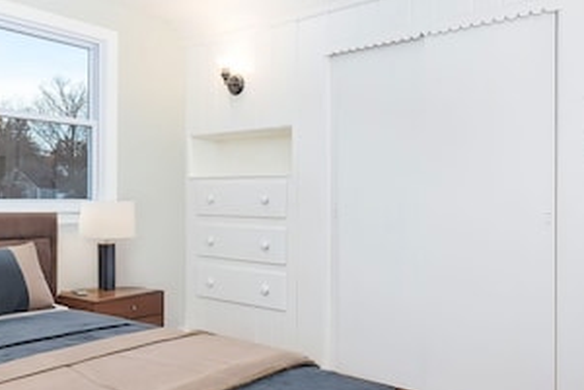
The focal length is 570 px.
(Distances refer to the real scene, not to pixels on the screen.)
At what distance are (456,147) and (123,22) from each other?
7.93 ft

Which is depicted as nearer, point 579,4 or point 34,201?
point 579,4

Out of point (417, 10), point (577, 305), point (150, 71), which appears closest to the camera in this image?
point (577, 305)

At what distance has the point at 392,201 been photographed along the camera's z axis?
3.47 m

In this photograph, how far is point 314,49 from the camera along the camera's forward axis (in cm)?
379

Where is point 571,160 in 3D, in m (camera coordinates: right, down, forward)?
(1.33, -0.16, 2.82)

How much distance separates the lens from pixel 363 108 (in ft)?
11.8

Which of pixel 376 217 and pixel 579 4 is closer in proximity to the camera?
pixel 579 4

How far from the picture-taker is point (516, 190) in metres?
2.98

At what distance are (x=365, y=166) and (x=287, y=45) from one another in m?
1.02

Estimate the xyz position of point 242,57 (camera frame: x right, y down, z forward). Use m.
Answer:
(-0.36, -0.98, 4.15)

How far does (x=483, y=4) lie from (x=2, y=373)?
9.21 ft

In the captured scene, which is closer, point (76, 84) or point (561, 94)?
point (561, 94)

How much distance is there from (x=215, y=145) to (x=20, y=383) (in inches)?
121

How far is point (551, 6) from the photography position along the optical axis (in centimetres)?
288

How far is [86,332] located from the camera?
2.34 metres

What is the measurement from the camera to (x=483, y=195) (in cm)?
308

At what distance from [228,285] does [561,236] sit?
7.46 ft

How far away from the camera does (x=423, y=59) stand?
3344 millimetres

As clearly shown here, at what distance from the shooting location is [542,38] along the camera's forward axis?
292 cm

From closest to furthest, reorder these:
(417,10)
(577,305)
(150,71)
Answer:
(577,305), (417,10), (150,71)

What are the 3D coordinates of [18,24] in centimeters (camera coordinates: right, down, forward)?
(-167, -103, 346)

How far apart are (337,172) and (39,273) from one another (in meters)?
1.87
